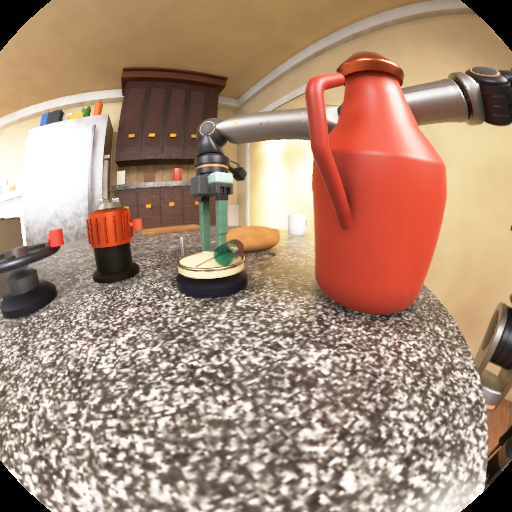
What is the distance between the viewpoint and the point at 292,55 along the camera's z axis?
1.370 metres

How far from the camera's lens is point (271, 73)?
68.64 inches

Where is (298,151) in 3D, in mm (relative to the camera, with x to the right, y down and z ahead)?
(421, -1036, 1740)

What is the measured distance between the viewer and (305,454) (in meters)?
0.073

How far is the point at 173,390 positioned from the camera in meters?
0.121

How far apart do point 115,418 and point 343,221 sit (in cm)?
26.9

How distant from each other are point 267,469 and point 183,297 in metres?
0.258

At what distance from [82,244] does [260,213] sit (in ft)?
6.626

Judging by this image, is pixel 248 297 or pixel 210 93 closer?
pixel 248 297

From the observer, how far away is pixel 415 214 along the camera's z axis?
149 millimetres

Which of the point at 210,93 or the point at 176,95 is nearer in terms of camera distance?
the point at 176,95

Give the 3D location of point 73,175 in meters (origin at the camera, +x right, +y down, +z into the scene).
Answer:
(-1.801, -0.795, 1.237)

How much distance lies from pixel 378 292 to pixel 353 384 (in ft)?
0.396

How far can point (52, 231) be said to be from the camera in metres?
0.201

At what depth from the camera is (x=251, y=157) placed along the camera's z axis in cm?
246.2

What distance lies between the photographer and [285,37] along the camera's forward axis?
1.074m

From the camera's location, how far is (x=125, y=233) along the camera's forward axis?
0.345 m

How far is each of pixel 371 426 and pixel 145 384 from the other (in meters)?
0.175

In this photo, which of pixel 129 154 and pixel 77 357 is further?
pixel 129 154

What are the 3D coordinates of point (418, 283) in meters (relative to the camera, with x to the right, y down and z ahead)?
(0.209, 0.035, 0.193)

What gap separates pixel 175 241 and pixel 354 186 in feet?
2.439

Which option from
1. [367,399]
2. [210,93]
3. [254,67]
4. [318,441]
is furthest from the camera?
[210,93]

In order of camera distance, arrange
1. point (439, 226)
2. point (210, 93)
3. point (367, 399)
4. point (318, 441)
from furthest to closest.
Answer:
point (210, 93)
point (439, 226)
point (367, 399)
point (318, 441)
